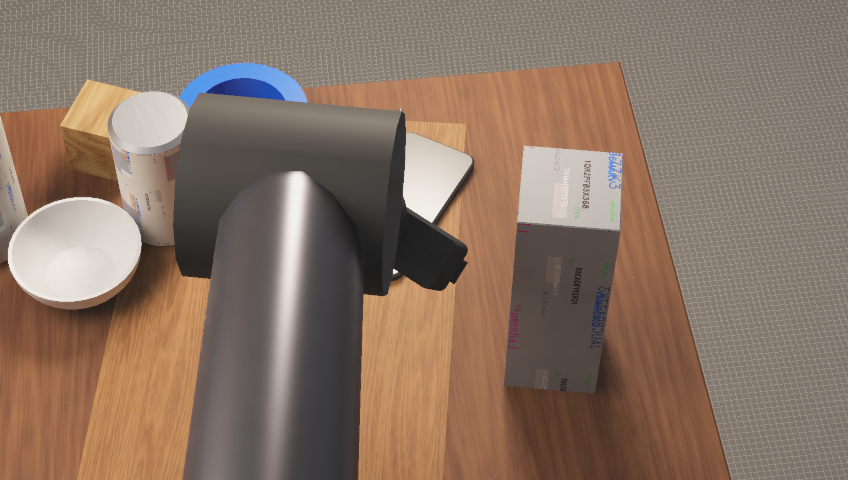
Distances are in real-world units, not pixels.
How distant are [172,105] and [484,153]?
0.283 m

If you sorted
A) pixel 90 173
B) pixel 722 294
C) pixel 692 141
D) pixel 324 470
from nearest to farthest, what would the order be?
pixel 324 470, pixel 90 173, pixel 722 294, pixel 692 141

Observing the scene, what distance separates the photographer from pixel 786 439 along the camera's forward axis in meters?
2.384

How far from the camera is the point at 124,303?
136.2 cm

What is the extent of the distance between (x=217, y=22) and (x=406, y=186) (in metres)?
1.526

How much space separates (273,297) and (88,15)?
2140mm

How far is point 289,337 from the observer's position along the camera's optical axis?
82.5 centimetres

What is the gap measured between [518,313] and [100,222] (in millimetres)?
369

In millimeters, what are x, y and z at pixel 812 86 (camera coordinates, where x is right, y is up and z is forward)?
(637, 252, 2803)

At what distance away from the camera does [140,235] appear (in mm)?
1358

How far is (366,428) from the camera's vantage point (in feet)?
4.238

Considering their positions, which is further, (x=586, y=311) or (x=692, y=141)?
(x=692, y=141)

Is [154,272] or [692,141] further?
[692,141]

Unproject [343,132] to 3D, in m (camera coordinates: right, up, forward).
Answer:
(-0.044, 0.059, 0.944)

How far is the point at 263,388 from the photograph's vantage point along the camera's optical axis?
2.614 feet

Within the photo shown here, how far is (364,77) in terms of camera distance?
2.807 meters

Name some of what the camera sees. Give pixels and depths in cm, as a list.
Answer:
- can (148, 160): 130.8 cm

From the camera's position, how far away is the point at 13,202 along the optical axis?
1.351 metres
